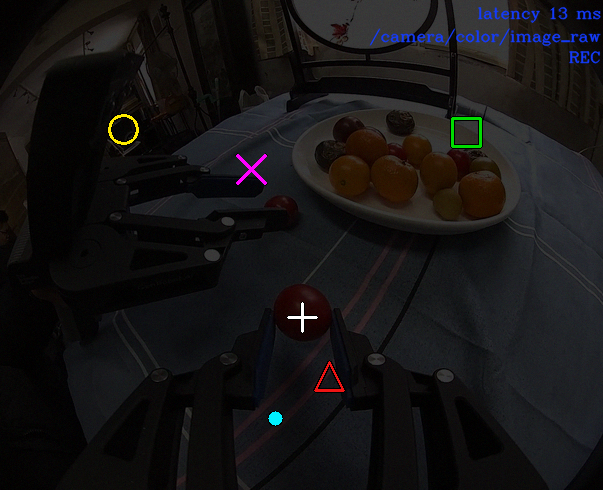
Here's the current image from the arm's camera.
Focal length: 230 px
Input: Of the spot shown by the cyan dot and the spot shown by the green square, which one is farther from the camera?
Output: The spot shown by the green square
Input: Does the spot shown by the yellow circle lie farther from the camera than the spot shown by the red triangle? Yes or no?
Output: Yes
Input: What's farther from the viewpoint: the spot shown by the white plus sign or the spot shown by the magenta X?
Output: The spot shown by the magenta X
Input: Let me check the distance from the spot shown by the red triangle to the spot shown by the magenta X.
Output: ~26.2 centimetres
